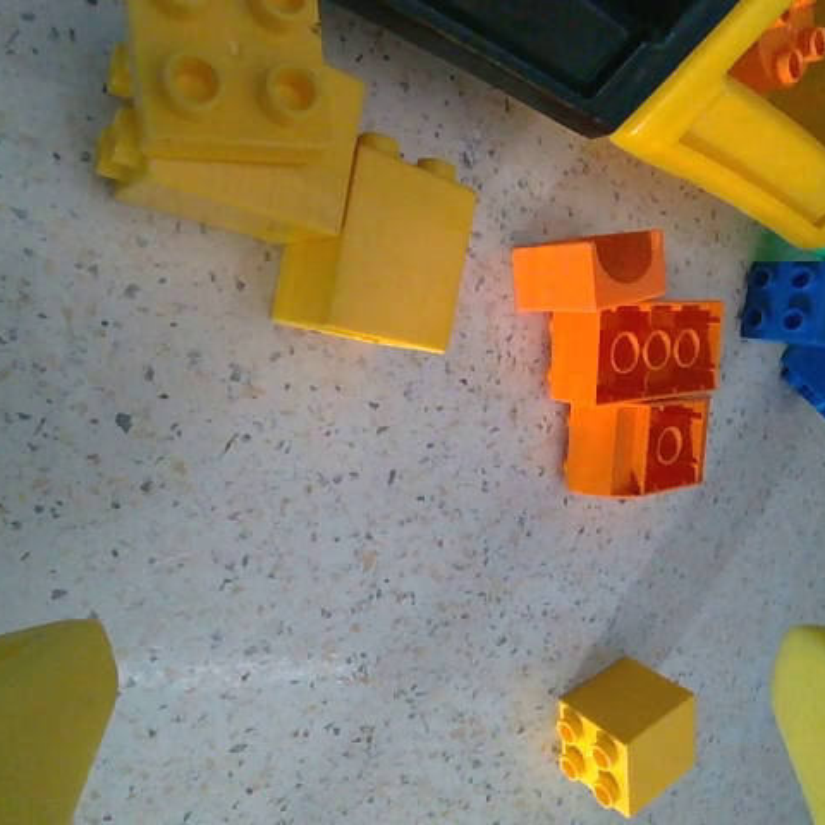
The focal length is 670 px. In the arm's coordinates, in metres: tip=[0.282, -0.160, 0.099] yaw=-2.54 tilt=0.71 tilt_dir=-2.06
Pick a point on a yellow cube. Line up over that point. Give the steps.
Yellow cube: at (628, 721)
Spot straight below the gripper: (224, 504)
Gap right in the picture ≈ 0.130 m
Gap up in the picture ≈ -0.097 m
Picture right, in the arm's axes = (cos(yaw), sin(yaw)) = (cos(-2.54), sin(-2.54)) = (-0.824, -0.566)
Picture up, in the arm's axes = (-sin(yaw), cos(yaw)) = (0.566, -0.824)
Move = gap right × picture right + gap up × picture up = 0.130 × (-0.824, -0.566) + (-0.097) × (0.566, -0.824) = (-0.162, 0.006) m
Goal = tip + move = (0.282, -0.160) + (-0.162, 0.006) = (0.120, -0.154) m
Distance to move = √((-0.162)² + 0.006²) = 0.162 m
Lined up already (within 0.02 m)? 0.162 ≥ 0.02, so no
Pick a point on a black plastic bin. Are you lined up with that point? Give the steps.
Black plastic bin: at (581, 61)
Spot straight below the gripper: (224, 504)
Gap right in the picture ≈ 0.078 m
Gap up in the picture ≈ 0.105 m
Picture right, in the arm's axes = (cos(yaw), sin(yaw)) = (cos(-2.54), sin(-2.54)) = (-0.824, -0.566)
Picture up, in the arm's axes = (-sin(yaw), cos(yaw)) = (0.566, -0.824)
Move = gap right × picture right + gap up × picture up = 0.078 × (-0.824, -0.566) + 0.105 × (0.566, -0.824) = (-0.005, -0.131) m
Goal = tip + move = (0.282, -0.160) + (-0.005, -0.131) = (0.277, -0.291) m
Distance to move = √((-0.005)² + (-0.131)²) = 0.131 m
Lined up (within 0.02 m)? 0.131 ≥ 0.02, so no
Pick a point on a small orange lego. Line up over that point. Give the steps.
Small orange lego: at (593, 274)
Spot straight below the gripper: (224, 504)
Gap right in the picture ≈ 0.092 m
Gap up in the picture ≈ 0.056 m
Picture right, in the arm's axes = (cos(yaw), sin(yaw)) = (cos(-2.54), sin(-2.54)) = (-0.824, -0.566)
Picture up, in the arm's axes = (-sin(yaw), cos(yaw)) = (0.566, -0.824)
Move = gap right × picture right + gap up × picture up = 0.092 × (-0.824, -0.566) + 0.056 × (0.566, -0.824) = (-0.044, -0.098) m
Goal = tip + move = (0.282, -0.160) + (-0.044, -0.098) = (0.238, -0.258) m
Distance to move = √((-0.044)² + (-0.098)²) = 0.107 m
Lined up already (within 0.02 m)? 0.107 ≥ 0.02, so no
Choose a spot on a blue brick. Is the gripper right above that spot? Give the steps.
Blue brick: at (796, 301)
Spot straight below the gripper: (224, 504)
Gap right in the picture ≈ 0.218 m
Gap up in the picture ≈ 0.048 m
Picture right, in the arm's axes = (cos(yaw), sin(yaw)) = (cos(-2.54), sin(-2.54)) = (-0.824, -0.566)
Picture up, in the arm's axes = (-sin(yaw), cos(yaw)) = (0.566, -0.824)
Move = gap right × picture right + gap up × picture up = 0.218 × (-0.824, -0.566) + 0.048 × (0.566, -0.824) = (-0.152, -0.163) m
Goal = tip + move = (0.282, -0.160) + (-0.152, -0.163) = (0.130, -0.323) m
Distance to move = √((-0.152)² + (-0.163)²) = 0.223 m
Lined up (within 0.02 m)? 0.223 ≥ 0.02, so no
